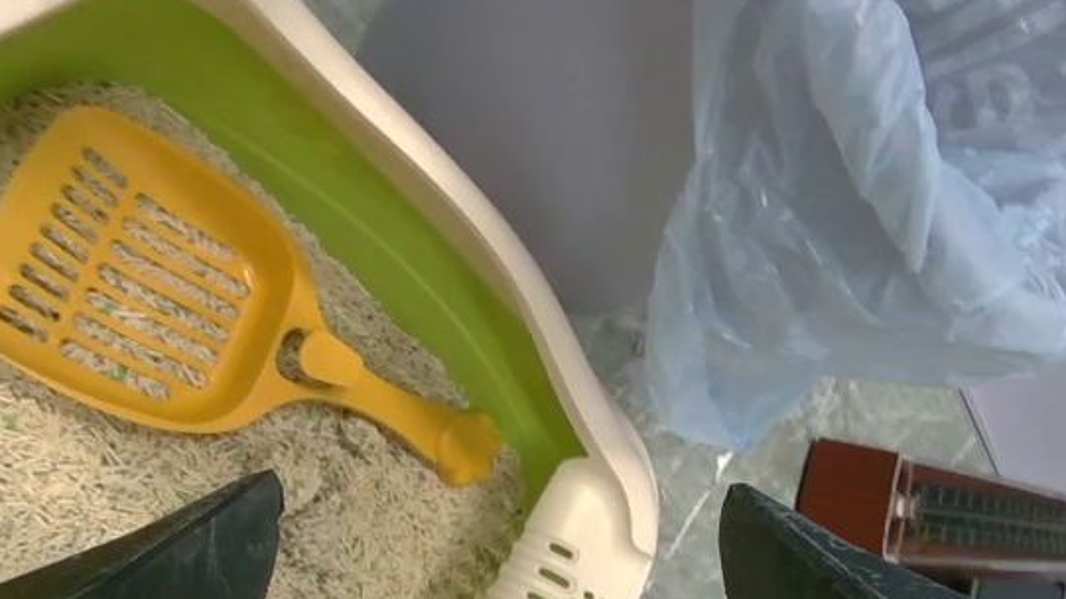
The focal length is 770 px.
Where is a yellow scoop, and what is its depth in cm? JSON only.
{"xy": [134, 278], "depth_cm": 31.1}
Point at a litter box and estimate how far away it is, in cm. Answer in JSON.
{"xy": [166, 10], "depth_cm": 25.2}
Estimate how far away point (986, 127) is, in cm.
30.2
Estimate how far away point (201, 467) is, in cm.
33.4
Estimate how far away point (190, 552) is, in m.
0.110
